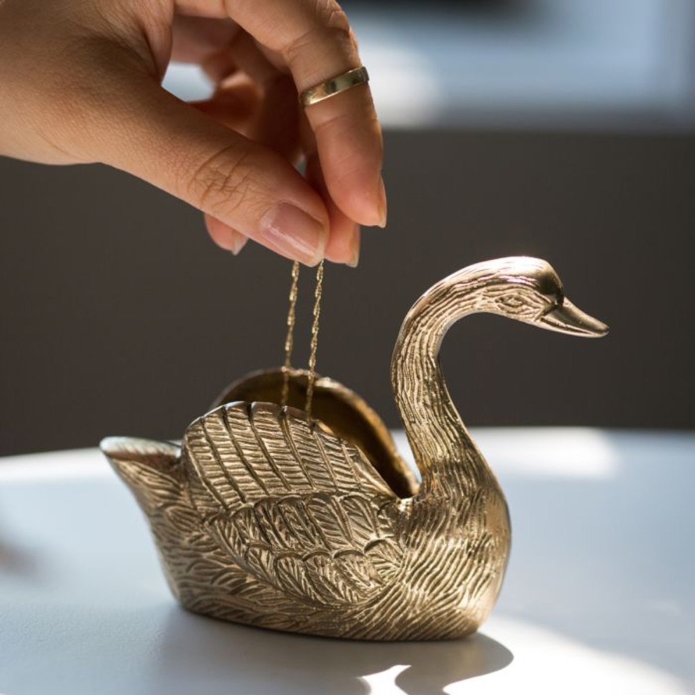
Find the distance between the gold swan dish and the camera.
[1] 225mm
[2] 440mm
2
Between the gold ring at (x=334, y=86) and the gold swan dish, which object is physically bigger?
[1] the gold ring
[2] the gold swan dish
2
Looking at this photo, what's the depth of the gold ring at (x=334, y=86)?
[1] 460mm
[2] 277mm
[3] 764mm
1
